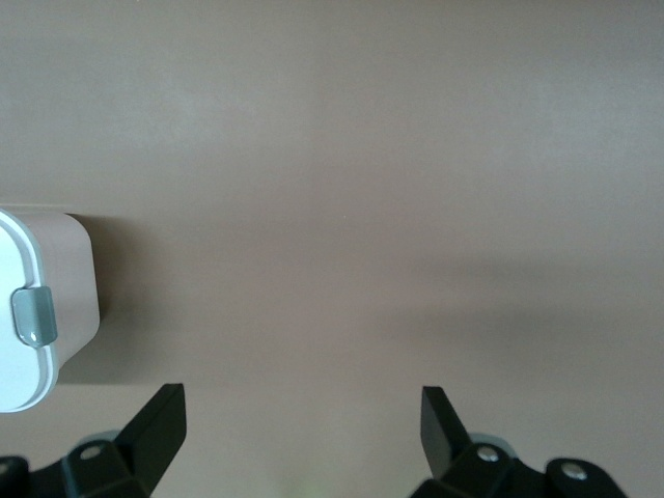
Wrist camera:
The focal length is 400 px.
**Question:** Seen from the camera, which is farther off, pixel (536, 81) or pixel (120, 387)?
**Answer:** pixel (120, 387)

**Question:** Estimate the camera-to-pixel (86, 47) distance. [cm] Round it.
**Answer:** 51

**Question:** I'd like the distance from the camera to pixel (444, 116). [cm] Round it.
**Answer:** 52

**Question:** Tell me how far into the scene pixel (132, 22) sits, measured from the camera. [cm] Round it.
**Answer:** 51

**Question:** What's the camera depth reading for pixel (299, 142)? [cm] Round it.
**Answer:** 53

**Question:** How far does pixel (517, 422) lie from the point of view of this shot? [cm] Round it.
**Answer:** 61

